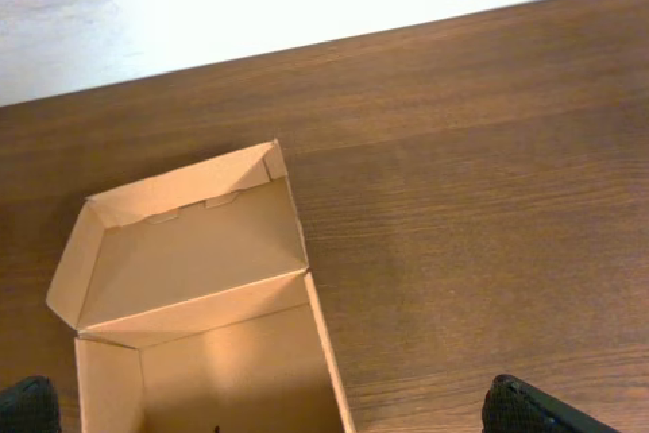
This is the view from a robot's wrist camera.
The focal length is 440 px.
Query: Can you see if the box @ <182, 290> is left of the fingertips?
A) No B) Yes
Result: B
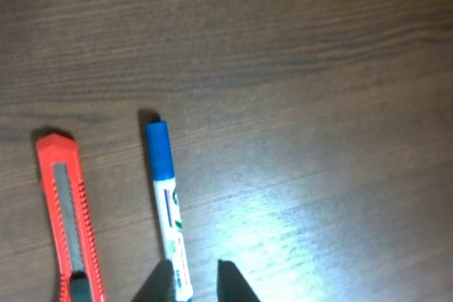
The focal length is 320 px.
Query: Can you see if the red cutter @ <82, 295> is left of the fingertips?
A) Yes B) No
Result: A
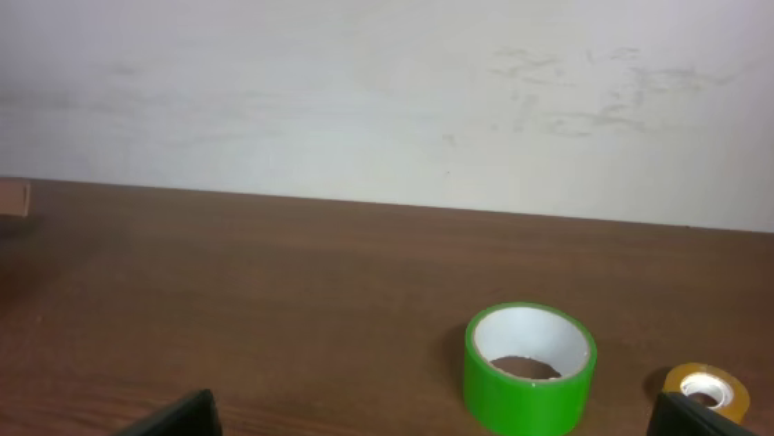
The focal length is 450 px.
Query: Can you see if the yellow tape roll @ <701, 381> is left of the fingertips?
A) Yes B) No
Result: B
